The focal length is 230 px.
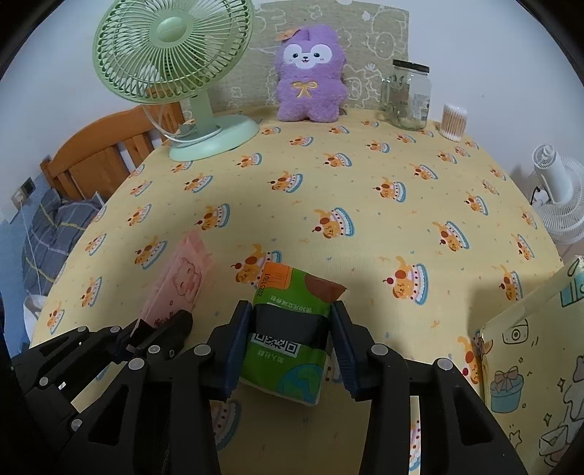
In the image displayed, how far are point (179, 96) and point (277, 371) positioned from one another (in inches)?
12.84

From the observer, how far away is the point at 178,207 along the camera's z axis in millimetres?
236

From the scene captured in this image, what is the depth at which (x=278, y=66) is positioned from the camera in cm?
32.7

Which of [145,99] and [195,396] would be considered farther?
[145,99]

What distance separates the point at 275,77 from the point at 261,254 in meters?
0.446

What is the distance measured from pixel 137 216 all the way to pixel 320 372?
10.63 inches

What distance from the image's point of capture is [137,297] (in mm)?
161

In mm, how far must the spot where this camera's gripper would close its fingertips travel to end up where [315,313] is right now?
21

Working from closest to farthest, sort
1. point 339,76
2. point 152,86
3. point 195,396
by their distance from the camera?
point 195,396
point 152,86
point 339,76

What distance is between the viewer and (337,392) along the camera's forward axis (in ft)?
0.359

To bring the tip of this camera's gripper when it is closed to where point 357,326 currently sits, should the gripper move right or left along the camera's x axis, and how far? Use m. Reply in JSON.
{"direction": "right", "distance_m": 0.029}

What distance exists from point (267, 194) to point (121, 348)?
0.195m

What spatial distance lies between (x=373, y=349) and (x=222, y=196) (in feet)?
0.716

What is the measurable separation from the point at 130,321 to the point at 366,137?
387 mm

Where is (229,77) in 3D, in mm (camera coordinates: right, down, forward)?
(-143, -403, 396)

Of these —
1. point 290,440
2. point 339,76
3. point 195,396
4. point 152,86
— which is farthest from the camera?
point 339,76

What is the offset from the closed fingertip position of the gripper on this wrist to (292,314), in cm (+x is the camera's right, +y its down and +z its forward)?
(0.0, -0.5, -1.9)

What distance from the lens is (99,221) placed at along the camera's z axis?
0.245 meters

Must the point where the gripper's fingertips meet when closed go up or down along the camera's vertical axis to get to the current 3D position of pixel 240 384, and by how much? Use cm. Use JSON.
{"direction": "down", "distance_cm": 4.4}

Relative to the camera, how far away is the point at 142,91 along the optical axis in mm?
185

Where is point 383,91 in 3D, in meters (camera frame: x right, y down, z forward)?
(0.184, -0.312, 0.333)

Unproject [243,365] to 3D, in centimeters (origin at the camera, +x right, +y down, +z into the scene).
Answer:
(-2.3, 5.6, 9.7)

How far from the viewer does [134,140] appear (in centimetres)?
49.3

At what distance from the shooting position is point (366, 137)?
12.33 inches

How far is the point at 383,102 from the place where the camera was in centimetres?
35.4

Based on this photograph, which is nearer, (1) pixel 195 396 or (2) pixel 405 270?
(1) pixel 195 396
